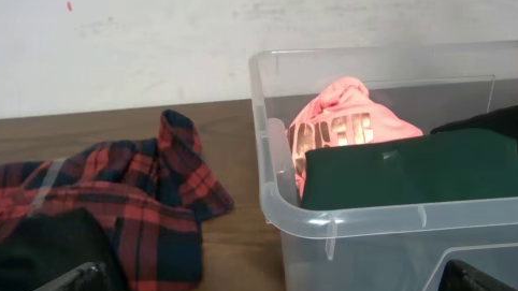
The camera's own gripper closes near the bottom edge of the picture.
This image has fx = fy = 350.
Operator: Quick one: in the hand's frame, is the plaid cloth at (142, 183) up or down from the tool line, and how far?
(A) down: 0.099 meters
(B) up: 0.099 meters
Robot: (A)
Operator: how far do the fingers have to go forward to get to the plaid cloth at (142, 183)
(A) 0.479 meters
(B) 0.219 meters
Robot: (B)
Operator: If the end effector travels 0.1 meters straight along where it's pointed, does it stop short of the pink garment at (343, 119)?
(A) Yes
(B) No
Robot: (A)
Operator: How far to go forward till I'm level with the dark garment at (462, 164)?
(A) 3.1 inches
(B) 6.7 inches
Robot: (B)
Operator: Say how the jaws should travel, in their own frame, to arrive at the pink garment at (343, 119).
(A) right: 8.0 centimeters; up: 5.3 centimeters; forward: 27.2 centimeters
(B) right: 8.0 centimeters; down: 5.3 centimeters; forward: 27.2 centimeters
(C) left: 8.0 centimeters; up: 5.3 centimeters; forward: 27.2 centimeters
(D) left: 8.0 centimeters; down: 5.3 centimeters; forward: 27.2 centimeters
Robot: (B)
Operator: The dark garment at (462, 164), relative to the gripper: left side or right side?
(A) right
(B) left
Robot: (A)
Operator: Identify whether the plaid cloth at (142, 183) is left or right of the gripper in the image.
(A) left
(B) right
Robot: (A)
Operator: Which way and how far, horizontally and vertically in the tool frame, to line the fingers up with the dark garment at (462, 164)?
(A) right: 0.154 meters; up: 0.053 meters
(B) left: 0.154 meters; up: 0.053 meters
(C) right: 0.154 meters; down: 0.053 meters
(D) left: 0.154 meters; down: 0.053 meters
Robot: (C)
